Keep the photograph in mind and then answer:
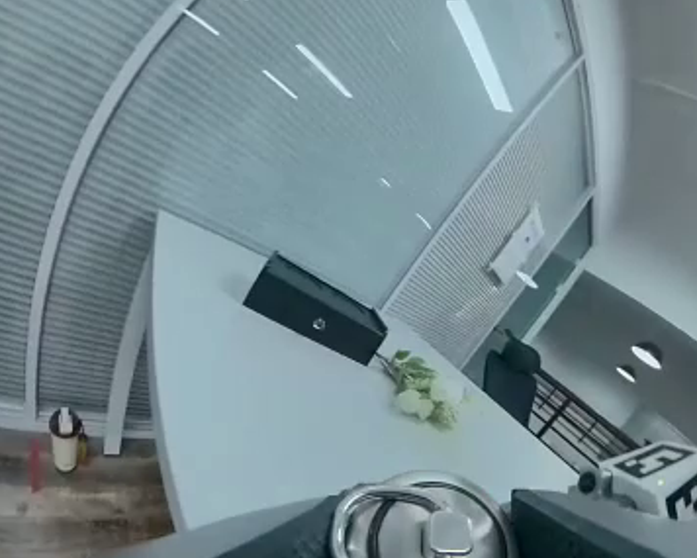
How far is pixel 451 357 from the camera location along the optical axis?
184.1 centimetres

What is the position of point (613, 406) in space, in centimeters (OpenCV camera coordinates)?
(320.4, 142.5, 243.2)

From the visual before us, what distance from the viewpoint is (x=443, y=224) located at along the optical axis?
4.034 ft

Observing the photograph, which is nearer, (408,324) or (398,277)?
(398,277)

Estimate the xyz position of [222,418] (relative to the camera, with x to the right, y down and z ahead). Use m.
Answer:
(-0.113, 0.112, 0.236)

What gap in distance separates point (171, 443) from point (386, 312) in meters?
1.162

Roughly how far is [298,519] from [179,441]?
17.9 centimetres

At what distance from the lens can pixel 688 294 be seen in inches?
66.43

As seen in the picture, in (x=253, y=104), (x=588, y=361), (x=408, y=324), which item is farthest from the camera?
(x=588, y=361)

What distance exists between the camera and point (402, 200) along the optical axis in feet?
3.577

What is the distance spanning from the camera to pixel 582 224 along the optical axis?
83.76 inches

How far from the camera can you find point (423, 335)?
5.084ft

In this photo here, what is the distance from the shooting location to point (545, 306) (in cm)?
254.8

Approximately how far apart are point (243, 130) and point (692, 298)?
356.0 cm

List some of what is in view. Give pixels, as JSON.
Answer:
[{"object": "steel ring cap", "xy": [421, 549]}]

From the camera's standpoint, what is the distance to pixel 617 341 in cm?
264.0

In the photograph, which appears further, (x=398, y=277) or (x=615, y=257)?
(x=615, y=257)

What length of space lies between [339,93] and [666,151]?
114.02 inches
